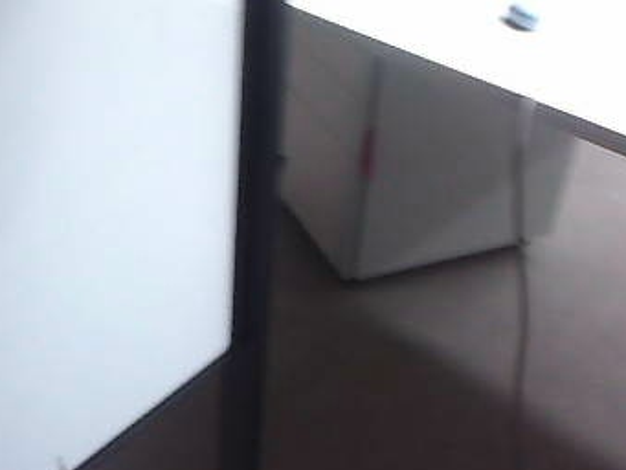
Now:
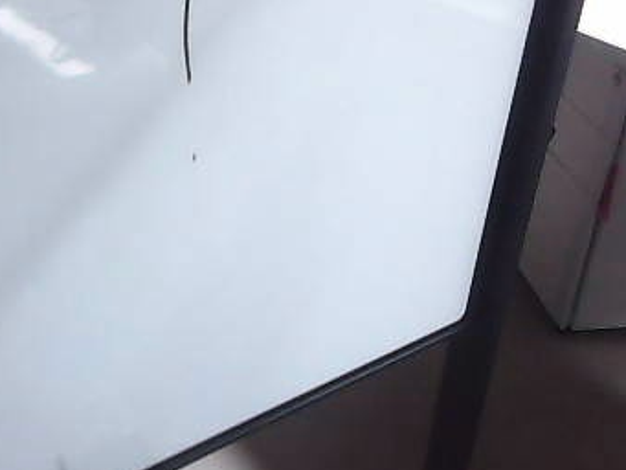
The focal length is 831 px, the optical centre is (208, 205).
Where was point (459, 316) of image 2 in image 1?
[223, 349]
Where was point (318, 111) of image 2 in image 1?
[23, 206]
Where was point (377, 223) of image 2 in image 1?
[116, 292]
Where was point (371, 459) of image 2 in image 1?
[183, 447]
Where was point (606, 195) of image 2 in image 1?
[366, 154]
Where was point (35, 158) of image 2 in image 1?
out of view
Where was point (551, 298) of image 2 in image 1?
[332, 252]
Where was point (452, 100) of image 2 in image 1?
[173, 157]
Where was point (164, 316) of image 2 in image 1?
out of view
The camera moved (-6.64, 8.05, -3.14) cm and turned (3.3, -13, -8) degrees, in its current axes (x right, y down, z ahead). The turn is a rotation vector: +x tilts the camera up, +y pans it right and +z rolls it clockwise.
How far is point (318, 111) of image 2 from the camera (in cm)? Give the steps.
Same point in image 1: (23, 206)
Lens distortion: small
Corrected for the turn = (23, 206) rotated by (-3.3, 13, 8) degrees = (212, 241)
Shift in y = 241 - 111 = 130 px
Pixels from centre = 241 - 205 = 36 px
Depth = (focal length * move down - pixels from centre * move ahead) / shift = (831 * 8.05 - 36 * (-3.14)) / 130 = (6689.55 - (-113.04)) / 130 = 6802.59 / 130 = 52.3 cm
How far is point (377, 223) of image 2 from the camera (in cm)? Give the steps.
Same point in image 1: (116, 292)
Lens distortion: small
Corrected for the turn = (116, 292) rotated by (-3.3, 13, 8) degrees = (290, 340)
Shift in y = 340 - 223 = 117 px
Pixels from centre = 340 - 205 = 135 px
Depth = (focal length * move down - pixels from centre * move ahead) / shift = (831 * 8.05 - 135 * (-3.14)) / 117 = (6689.55 - (-423.9)) / 117 = 7113.45 / 117 = 60.8 cm
